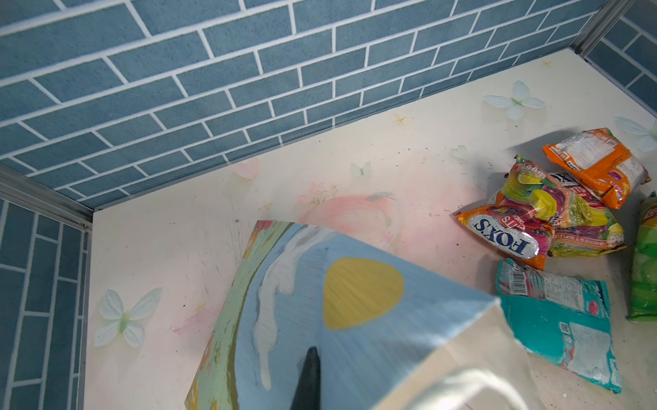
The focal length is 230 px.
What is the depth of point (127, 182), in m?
0.467
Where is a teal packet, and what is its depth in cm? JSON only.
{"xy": [555, 308], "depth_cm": 30.4}
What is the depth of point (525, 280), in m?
0.316
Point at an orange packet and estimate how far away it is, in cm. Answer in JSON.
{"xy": [592, 154], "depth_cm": 37.8}
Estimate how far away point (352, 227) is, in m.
0.410
